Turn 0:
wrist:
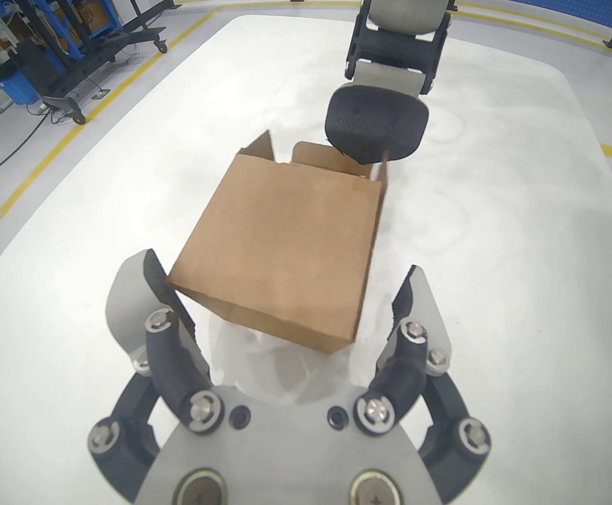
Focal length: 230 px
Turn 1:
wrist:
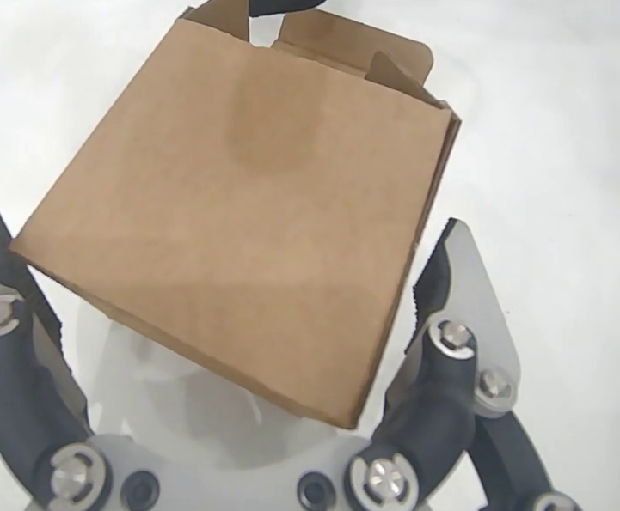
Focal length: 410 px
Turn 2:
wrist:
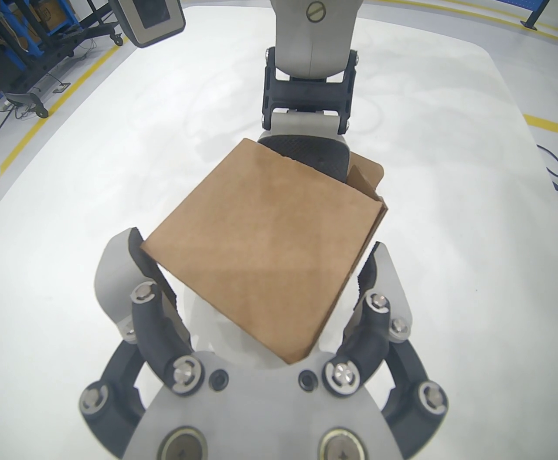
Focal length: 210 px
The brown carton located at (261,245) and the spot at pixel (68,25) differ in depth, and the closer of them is the brown carton located at (261,245).
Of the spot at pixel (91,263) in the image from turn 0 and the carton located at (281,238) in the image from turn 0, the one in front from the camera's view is the carton located at (281,238) in the image from turn 0.
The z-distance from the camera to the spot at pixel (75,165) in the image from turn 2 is 22.1 centimetres.
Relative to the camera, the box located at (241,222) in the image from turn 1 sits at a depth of 9.1 centimetres.
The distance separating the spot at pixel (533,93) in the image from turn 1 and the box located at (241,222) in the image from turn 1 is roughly 20.1 centimetres.
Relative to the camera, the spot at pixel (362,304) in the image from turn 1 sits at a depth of 9.1 centimetres.
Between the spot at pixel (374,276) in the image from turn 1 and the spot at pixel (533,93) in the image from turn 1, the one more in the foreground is the spot at pixel (374,276) in the image from turn 1.
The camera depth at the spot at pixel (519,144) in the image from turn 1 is 21.1 centimetres.
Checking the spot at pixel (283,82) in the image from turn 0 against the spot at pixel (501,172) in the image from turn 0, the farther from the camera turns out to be the spot at pixel (283,82) in the image from turn 0.
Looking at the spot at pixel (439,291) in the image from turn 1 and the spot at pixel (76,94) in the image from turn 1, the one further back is the spot at pixel (76,94) in the image from turn 1.
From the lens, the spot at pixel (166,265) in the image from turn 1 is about 8.5 centimetres away.
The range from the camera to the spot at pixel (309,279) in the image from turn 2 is 9.0 centimetres.
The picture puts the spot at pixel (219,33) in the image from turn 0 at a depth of 38.8 centimetres.
